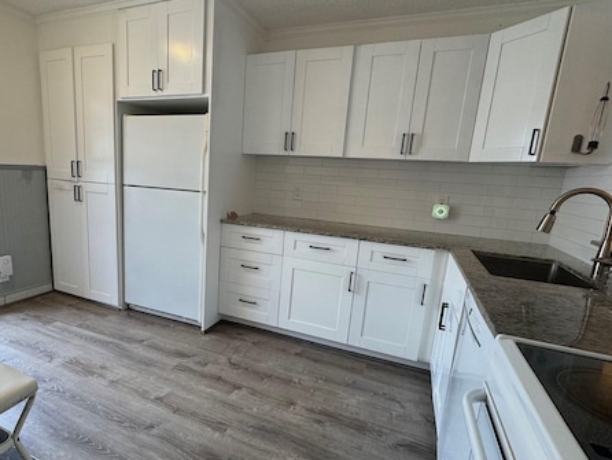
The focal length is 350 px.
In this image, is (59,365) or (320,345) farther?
(320,345)

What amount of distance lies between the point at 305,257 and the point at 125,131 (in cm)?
178

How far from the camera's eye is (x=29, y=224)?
112 inches

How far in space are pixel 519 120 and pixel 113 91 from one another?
9.27 ft

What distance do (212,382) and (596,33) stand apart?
2799mm

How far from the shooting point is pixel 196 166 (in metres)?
2.51

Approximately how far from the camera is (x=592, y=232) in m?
2.12

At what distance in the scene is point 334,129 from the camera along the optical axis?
2724 mm

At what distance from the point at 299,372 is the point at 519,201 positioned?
6.52 feet

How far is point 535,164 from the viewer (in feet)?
8.08

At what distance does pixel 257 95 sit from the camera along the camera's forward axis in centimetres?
283

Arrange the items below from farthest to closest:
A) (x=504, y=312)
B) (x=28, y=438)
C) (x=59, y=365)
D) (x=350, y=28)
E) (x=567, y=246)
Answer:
(x=350, y=28) > (x=567, y=246) > (x=59, y=365) > (x=28, y=438) > (x=504, y=312)

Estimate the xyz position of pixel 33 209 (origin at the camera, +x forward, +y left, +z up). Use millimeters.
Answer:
(2867, 2550, 194)

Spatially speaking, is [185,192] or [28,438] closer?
[28,438]

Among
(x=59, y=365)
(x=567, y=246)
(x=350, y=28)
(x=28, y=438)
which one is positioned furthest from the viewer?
(x=350, y=28)

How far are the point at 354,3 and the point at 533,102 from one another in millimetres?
1338

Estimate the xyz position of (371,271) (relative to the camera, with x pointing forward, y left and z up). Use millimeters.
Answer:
(2488, -421, -293)

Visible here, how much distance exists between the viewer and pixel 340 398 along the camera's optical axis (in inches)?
82.5

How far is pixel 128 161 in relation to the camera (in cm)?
268

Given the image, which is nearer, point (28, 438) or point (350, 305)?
point (28, 438)

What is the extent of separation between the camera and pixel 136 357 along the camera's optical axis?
2.20 meters

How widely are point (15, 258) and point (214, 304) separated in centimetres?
190

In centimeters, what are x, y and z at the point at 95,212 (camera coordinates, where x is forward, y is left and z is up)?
(282, 188, 16)
